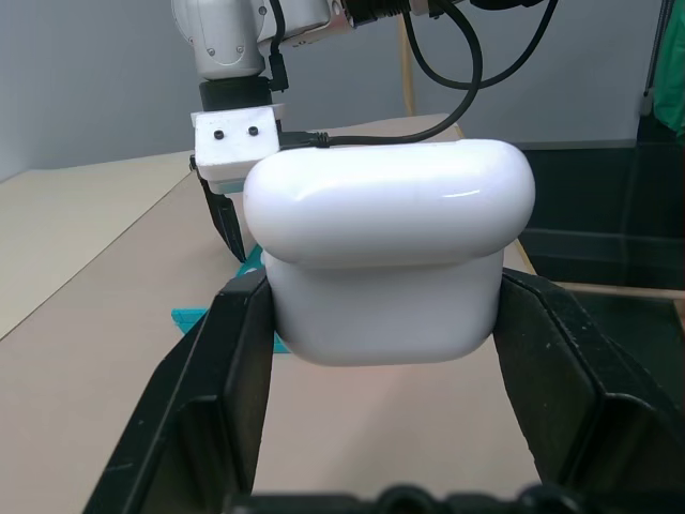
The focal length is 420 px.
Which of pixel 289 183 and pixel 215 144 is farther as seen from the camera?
pixel 215 144

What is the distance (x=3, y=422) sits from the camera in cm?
23.1

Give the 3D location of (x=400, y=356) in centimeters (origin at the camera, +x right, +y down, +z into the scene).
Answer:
(1.2, 2.1, 9.1)

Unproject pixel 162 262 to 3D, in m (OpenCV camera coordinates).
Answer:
(-0.161, 0.003, 0.371)

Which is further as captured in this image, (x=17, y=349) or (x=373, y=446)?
(x=17, y=349)

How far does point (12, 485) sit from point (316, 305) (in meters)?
0.208

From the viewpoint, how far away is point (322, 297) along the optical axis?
86 millimetres

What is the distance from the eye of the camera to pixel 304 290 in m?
0.086

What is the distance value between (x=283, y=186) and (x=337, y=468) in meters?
0.146

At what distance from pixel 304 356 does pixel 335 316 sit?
13 millimetres

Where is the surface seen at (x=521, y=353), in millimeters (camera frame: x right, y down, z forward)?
(34, 18, 81)

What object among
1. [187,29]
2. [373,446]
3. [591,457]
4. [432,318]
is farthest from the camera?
[187,29]

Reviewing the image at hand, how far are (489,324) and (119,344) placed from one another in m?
0.265

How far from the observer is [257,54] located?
0.919ft

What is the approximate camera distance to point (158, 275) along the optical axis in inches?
13.87

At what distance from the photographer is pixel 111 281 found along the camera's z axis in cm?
35.7

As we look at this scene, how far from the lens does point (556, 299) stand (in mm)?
76

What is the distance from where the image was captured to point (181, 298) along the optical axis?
0.314 meters

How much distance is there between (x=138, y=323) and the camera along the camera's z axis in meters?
0.294

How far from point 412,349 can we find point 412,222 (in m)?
0.033

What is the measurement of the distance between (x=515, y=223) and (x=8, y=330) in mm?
381

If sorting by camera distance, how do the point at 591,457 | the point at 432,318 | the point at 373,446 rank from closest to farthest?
the point at 591,457
the point at 432,318
the point at 373,446

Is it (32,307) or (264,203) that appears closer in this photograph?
(264,203)
